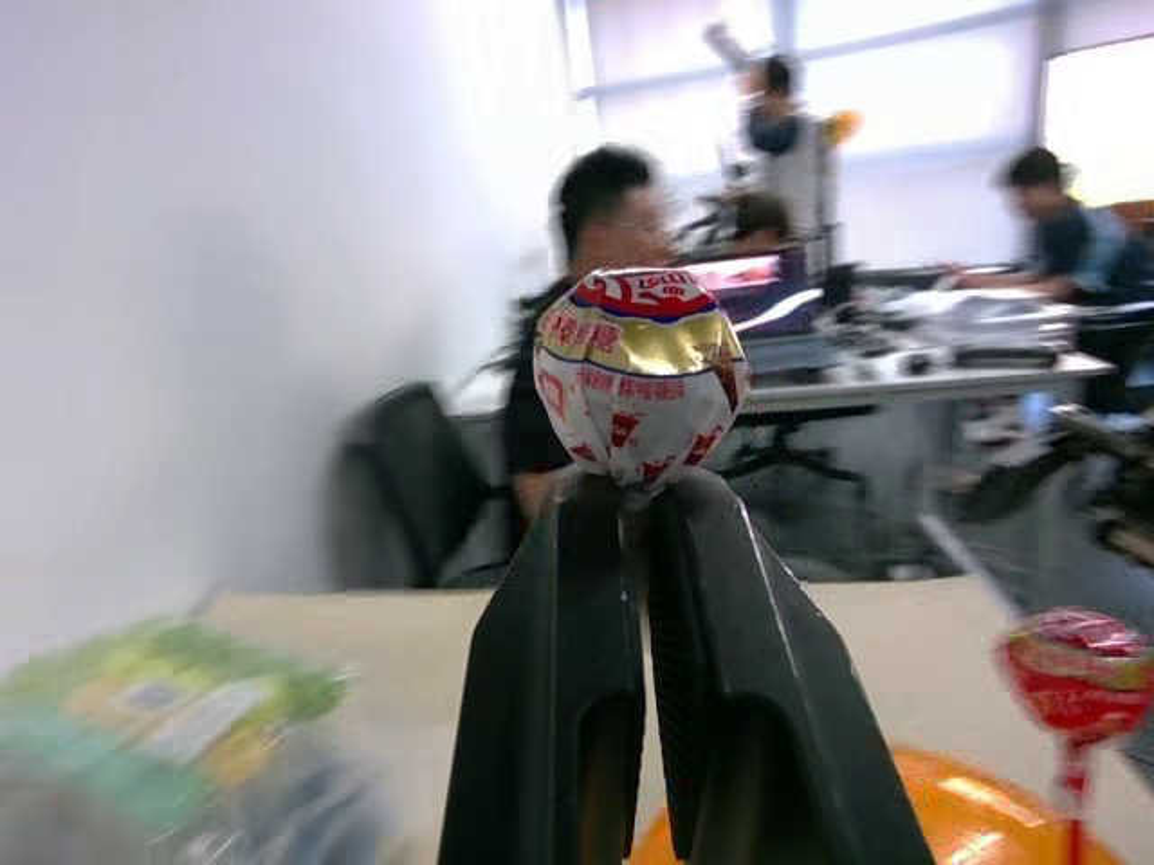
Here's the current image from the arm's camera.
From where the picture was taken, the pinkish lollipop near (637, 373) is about 0.082 meters away.
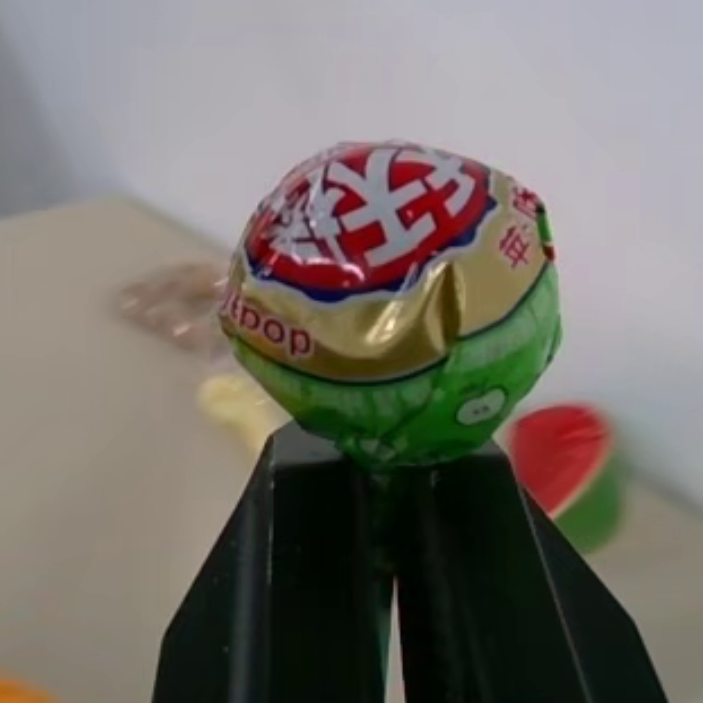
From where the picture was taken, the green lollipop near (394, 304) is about 0.067 meters away.
